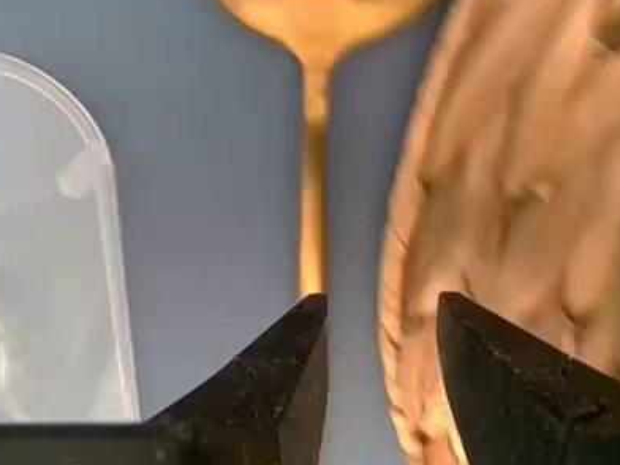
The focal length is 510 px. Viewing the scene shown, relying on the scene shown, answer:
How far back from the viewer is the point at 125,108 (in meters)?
0.11

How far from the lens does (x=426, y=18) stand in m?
0.10

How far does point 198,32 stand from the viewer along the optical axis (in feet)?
0.34

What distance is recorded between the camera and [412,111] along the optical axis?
107mm

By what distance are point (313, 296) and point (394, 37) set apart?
0.175ft

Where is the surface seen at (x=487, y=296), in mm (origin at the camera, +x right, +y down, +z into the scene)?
(43, 15, 121)

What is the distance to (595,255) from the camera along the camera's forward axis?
11.5 centimetres

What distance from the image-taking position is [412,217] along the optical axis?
0.11 m

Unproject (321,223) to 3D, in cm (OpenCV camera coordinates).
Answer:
(0.3, -0.2, 12.0)

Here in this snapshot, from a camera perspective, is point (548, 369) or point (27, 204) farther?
point (27, 204)

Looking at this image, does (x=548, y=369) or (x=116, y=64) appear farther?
(x=116, y=64)

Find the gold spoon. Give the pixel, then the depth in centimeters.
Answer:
[313, 125], 11.0 centimeters

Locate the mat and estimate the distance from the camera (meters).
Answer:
(541, 174), 0.107 meters

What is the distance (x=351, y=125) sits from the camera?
0.362 feet

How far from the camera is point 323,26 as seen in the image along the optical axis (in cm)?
9.7

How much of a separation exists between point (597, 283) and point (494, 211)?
32mm

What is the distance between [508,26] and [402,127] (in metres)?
0.03

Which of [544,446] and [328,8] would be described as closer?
[544,446]

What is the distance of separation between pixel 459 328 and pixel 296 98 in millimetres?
58
